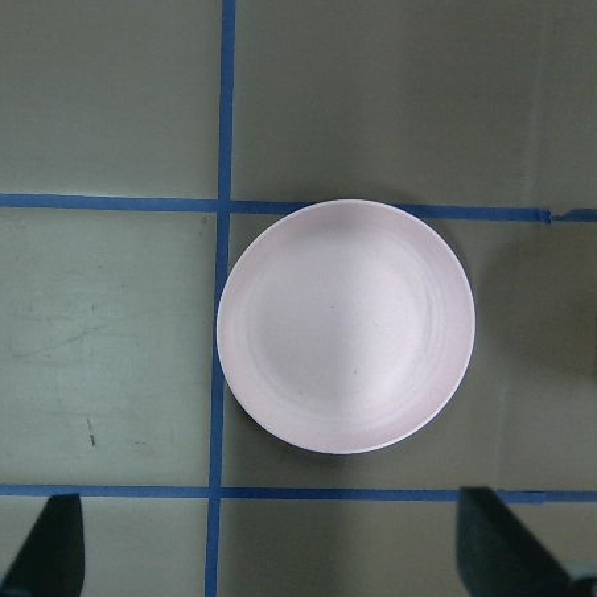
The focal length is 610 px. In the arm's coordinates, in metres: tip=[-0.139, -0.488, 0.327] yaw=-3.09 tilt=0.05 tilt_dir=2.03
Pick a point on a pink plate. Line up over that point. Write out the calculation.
Pink plate: at (348, 311)
Where the gripper would land: (226, 300)
Gap right in the picture: about 0.099 m
Gap up in the picture: about -0.013 m
Picture right, in the arm's axes = (cos(yaw), sin(yaw)) = (cos(-3.09), sin(-3.09)) = (-0.999, -0.052)
Picture up, in the arm's axes = (-sin(yaw), cos(yaw)) = (0.052, -0.999)
Move = gap right * picture right + gap up * picture up = 0.099 * (-0.999, -0.052) + (-0.013) * (0.052, -0.999) = (-0.100, 0.008) m
Target = tip + move = (-0.139, -0.488) + (-0.100, 0.008) = (-0.239, -0.480) m
Distance to move = sqrt((-0.100)^2 + 0.008^2) = 0.100 m
Lined up to begin with (within 0.02 m)? 0.100 >= 0.02, so no
